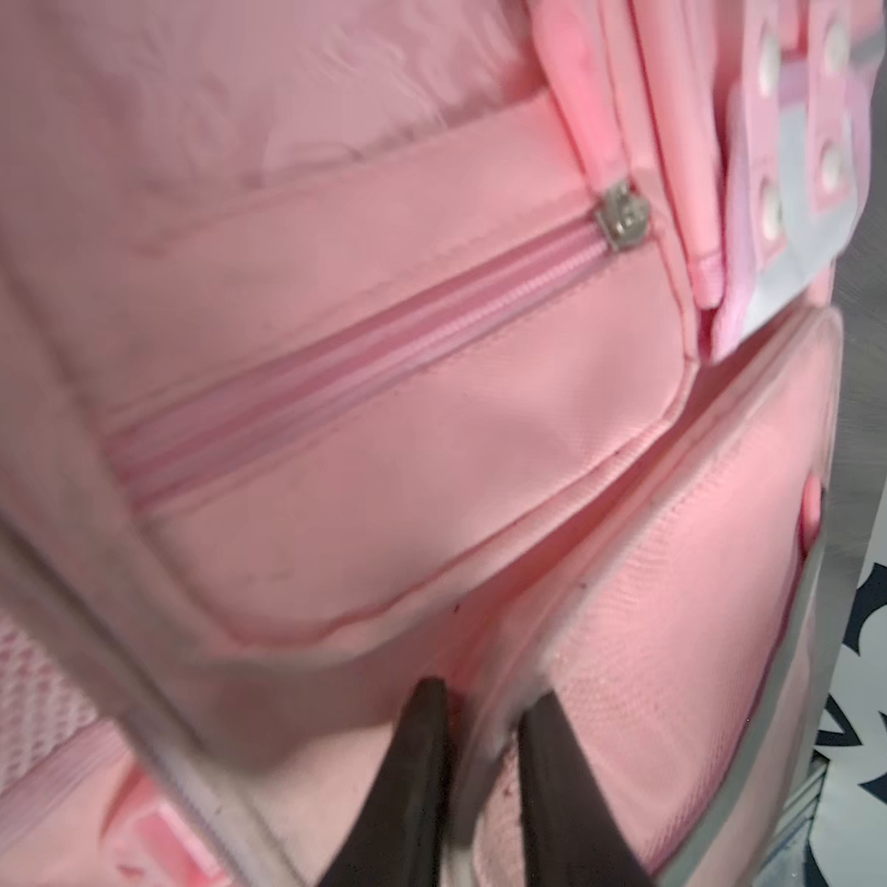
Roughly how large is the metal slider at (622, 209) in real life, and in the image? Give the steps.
Physical span ≈ 1.2 cm
Edge pixels: (611, 187), (639, 244)
Apparent span = √((639 - 611)² + (244 - 187)²) = 64 px
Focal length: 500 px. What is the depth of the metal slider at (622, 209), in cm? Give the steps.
Depth = focal length × physical span / apparent span = 500 × 1.2 / 64 = 9.4 cm
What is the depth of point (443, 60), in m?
0.08
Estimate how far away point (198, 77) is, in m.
0.06
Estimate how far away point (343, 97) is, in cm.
7.1
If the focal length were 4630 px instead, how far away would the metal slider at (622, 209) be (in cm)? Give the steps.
Depth = focal length × physical span / apparent span = 4630 × 1.2 / 64 = 86.8 cm
